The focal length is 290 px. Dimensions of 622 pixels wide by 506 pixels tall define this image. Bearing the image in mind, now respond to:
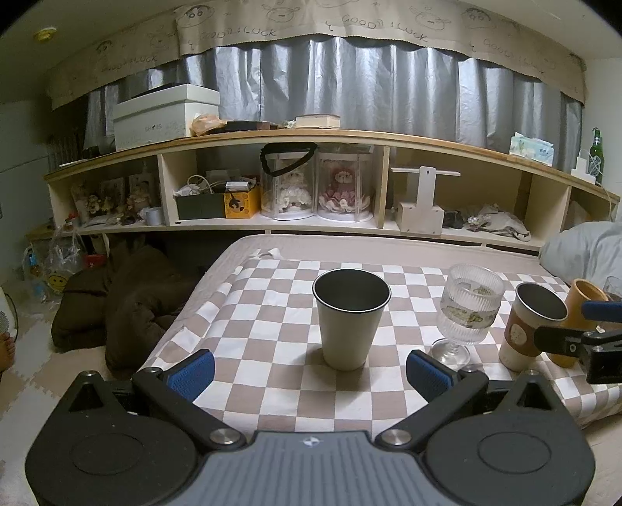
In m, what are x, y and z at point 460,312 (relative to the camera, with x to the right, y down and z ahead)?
(0.165, 0.032, 0.290)

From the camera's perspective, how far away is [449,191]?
0.98 m

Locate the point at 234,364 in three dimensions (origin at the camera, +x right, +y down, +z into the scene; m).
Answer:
(-0.095, 0.102, 0.349)

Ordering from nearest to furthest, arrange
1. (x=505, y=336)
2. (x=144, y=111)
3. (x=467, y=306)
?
(x=467, y=306)
(x=505, y=336)
(x=144, y=111)

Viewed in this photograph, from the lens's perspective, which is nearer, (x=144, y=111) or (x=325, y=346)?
(x=325, y=346)

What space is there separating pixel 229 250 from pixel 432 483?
79.5cm

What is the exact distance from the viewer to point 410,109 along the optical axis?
91.4 cm

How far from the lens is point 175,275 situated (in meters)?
0.78

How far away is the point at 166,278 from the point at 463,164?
1.09 metres

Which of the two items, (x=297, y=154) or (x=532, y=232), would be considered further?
(x=532, y=232)

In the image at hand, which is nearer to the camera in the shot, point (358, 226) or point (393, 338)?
point (393, 338)

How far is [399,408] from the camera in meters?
0.29

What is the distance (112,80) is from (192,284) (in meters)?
1.17

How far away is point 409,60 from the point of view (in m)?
0.81

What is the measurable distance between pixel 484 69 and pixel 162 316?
1.41 meters

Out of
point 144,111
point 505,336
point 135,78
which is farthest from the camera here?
point 135,78

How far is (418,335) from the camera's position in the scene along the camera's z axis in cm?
39.4

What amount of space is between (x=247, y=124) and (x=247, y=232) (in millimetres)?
350

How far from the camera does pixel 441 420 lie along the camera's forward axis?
0.07 meters

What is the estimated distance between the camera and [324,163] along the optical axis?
0.86 meters

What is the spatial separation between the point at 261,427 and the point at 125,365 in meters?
0.47

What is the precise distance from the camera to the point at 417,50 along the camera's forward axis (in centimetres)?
78.3

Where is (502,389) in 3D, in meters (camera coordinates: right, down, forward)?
(0.067, 0.037, 0.080)
